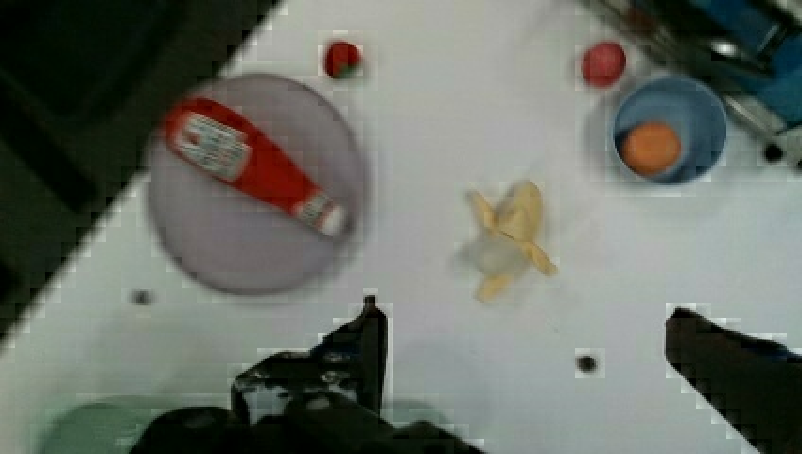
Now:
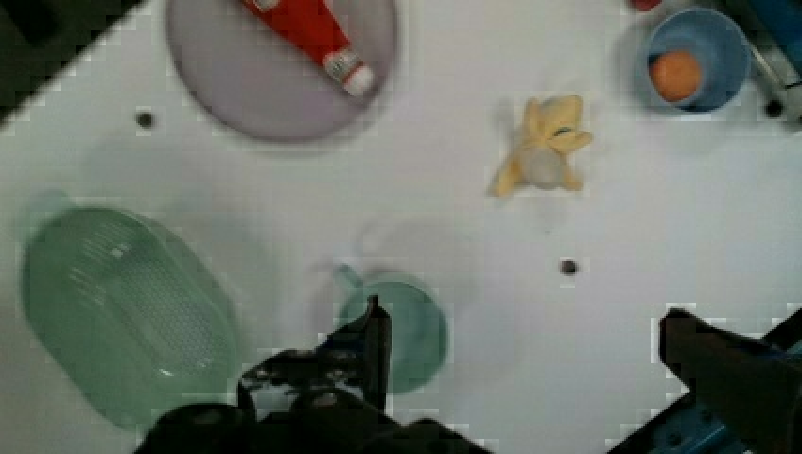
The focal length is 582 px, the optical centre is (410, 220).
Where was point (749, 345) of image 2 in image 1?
on the gripper
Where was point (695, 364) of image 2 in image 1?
on the gripper
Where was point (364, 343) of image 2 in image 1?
on the gripper
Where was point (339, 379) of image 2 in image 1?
on the gripper
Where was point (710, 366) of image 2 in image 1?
on the gripper
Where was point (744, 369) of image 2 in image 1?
on the gripper
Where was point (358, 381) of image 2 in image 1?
on the gripper
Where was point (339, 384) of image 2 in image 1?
on the gripper
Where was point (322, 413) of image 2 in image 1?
on the gripper
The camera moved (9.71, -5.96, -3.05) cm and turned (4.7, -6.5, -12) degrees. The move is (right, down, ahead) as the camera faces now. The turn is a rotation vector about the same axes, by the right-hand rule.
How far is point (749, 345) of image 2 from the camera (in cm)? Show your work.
In image 1: it moves with the camera, so can't triangulate
Depth ≈ 13.4 cm
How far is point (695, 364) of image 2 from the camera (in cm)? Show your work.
In image 1: it moves with the camera, so can't triangulate
Depth ≈ 15.0 cm
